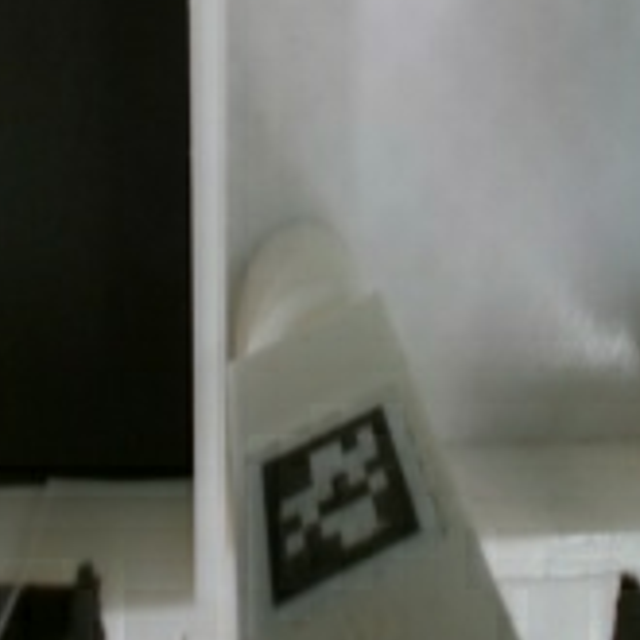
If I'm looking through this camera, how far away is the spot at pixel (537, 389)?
16.7cm
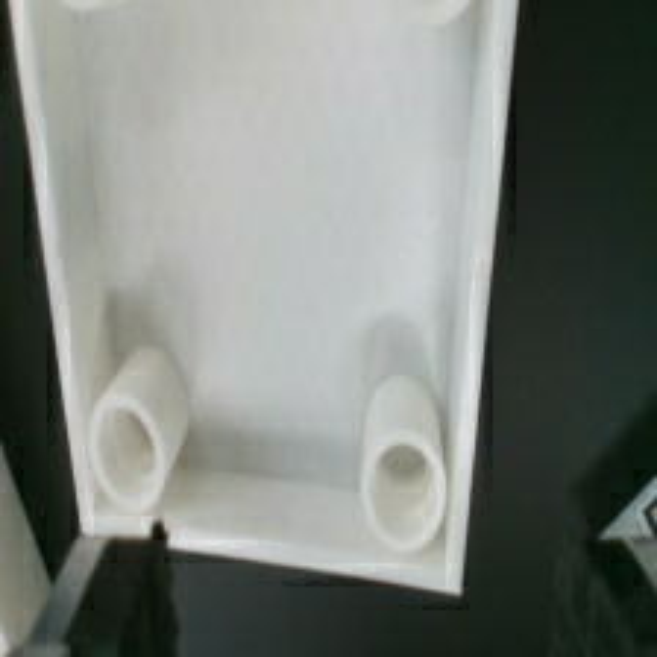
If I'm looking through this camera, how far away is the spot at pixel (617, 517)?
20.6cm
